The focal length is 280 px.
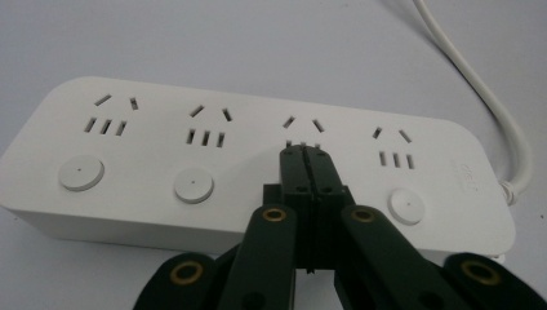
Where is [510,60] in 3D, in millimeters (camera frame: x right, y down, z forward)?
(196, -78, 229)

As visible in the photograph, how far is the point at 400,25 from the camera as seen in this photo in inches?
9.44

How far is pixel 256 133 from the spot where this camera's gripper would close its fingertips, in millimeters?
26

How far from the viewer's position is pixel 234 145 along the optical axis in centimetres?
11.8

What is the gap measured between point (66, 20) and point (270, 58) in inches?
5.88

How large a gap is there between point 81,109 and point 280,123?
3.38 inches

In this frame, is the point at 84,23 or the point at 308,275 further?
the point at 84,23

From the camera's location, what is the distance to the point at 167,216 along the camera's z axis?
0.323 ft

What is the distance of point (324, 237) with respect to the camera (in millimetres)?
80

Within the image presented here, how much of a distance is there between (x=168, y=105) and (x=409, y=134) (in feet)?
0.370

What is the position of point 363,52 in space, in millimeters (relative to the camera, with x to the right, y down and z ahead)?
(69, -78, 213)

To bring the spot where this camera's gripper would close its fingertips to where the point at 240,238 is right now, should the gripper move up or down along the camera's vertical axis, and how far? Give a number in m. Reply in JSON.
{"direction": "down", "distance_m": 0.025}

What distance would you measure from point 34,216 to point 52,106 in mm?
48

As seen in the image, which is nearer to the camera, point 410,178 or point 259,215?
point 259,215

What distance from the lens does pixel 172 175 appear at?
107 millimetres

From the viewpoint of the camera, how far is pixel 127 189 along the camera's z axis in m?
0.102

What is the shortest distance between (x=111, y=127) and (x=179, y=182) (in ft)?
0.133

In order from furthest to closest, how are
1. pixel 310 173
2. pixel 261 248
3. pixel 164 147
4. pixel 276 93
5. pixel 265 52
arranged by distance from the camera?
1. pixel 265 52
2. pixel 276 93
3. pixel 164 147
4. pixel 310 173
5. pixel 261 248

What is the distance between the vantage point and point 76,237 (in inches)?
4.46

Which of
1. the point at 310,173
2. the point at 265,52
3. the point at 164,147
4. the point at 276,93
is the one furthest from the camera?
the point at 265,52

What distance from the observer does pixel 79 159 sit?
104mm

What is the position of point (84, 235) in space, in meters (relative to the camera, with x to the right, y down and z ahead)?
(-0.076, 0.033, 0.112)

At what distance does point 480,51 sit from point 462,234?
19.8cm

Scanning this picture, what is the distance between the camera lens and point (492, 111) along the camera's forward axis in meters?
0.190

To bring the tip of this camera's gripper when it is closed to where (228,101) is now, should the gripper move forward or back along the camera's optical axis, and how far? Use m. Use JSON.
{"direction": "forward", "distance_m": 0.018}

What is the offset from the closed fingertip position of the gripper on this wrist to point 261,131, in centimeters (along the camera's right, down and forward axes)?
(-1.6, -1.7, 1.1)

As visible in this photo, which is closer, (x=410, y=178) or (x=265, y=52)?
(x=410, y=178)
